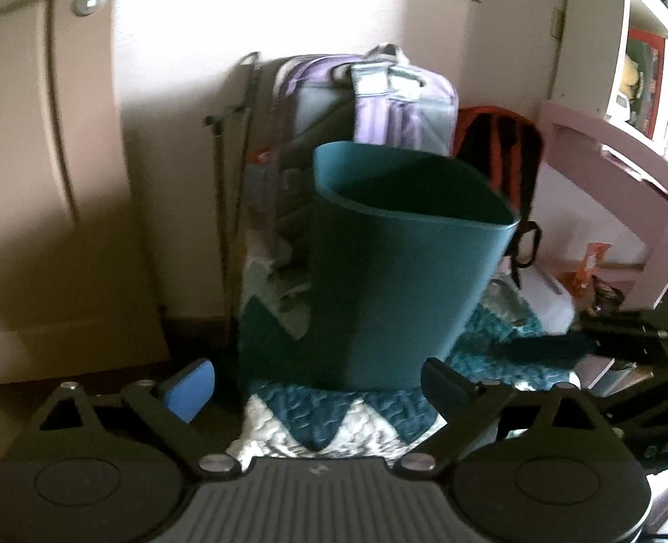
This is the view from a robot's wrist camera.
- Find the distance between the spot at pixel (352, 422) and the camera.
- The spot at pixel (352, 422) sits about 430 mm away.
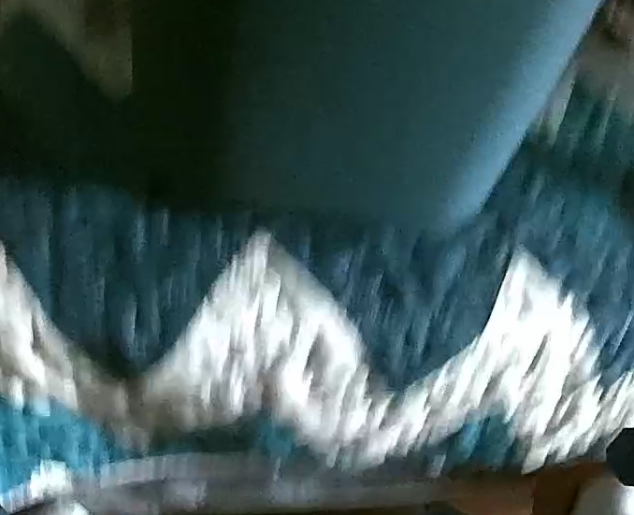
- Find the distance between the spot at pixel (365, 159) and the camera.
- The spot at pixel (365, 159) sits about 323 mm away.
